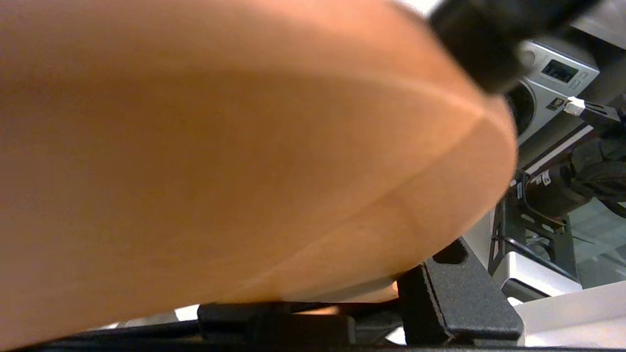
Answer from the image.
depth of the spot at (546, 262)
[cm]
52.2 centimeters
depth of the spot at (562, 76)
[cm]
113.9 centimeters
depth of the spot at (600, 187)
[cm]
49.5 centimeters
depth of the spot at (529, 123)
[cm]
124.8 centimeters
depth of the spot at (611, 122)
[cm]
45.9 centimeters
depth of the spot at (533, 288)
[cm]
49.1 centimeters
